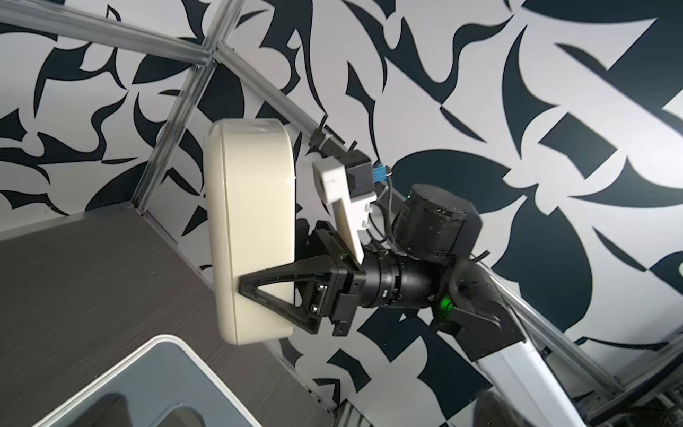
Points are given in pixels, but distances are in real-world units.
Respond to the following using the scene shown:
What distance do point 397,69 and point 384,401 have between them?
0.700 metres

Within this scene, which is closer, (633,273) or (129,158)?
(633,273)

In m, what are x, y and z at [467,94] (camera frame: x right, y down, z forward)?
(0.225, -0.204, 0.696)

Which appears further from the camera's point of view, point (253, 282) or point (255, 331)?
point (255, 331)

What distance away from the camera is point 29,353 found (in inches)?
19.51

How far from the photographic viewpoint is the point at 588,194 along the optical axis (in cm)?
67.5

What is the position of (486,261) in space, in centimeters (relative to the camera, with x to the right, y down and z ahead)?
(27.4, 8.8, 74.2)

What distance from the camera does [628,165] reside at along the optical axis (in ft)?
2.137

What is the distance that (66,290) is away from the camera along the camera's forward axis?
60.4cm

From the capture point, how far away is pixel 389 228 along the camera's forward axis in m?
0.370

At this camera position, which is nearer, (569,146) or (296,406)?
(569,146)

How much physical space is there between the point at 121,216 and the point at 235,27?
51.6cm

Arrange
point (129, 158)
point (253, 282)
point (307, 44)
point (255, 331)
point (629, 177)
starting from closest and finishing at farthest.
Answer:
point (253, 282) → point (255, 331) → point (629, 177) → point (307, 44) → point (129, 158)

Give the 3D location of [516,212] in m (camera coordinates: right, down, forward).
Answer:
(0.316, -0.001, 0.713)

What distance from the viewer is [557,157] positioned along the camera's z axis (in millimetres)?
677

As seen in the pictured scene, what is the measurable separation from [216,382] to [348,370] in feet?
2.198

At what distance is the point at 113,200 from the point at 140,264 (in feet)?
0.734

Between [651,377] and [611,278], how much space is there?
6.15 inches

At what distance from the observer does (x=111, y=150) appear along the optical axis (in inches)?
29.63

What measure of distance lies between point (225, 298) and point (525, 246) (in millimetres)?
609

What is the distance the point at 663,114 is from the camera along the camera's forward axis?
0.626 metres

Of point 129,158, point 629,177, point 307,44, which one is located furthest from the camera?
point 129,158

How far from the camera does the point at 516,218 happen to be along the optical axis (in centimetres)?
71.5
